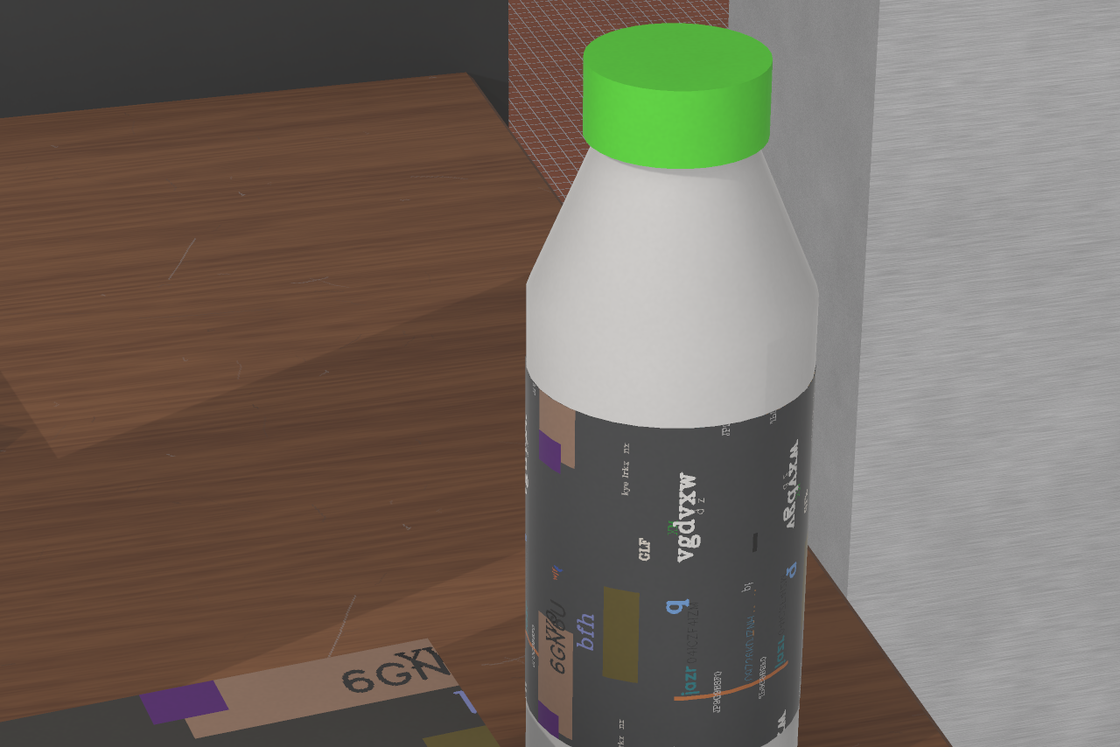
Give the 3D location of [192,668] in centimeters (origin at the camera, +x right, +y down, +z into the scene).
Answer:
(-6.8, 5.5, 58.6)

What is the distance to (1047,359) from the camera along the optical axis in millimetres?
1585

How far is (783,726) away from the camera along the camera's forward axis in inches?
21.30

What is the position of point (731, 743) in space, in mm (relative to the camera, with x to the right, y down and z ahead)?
(29, 62, 532)

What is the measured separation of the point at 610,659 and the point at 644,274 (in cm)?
6.9

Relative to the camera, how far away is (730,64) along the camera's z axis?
1.629ft

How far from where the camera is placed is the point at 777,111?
1.629 metres

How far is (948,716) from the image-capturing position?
1.668 m

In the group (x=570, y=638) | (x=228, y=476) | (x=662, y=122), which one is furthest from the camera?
(x=228, y=476)

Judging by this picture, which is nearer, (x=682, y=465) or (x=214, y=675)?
(x=682, y=465)

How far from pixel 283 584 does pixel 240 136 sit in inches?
9.01

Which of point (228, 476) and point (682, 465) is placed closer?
point (682, 465)

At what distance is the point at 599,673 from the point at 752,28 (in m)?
1.153

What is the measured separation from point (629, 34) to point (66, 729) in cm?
14.4

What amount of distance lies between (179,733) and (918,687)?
1.178m

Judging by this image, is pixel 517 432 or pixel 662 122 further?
pixel 517 432

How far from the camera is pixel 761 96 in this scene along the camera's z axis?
494 millimetres

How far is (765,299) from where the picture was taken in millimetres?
501

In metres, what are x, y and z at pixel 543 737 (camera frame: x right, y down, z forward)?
(-0.003, 0.063, 0.543)

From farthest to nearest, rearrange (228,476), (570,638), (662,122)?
(228,476), (570,638), (662,122)

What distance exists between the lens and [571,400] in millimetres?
507

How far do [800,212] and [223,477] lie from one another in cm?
98.6

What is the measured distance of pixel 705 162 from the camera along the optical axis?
1.614 feet
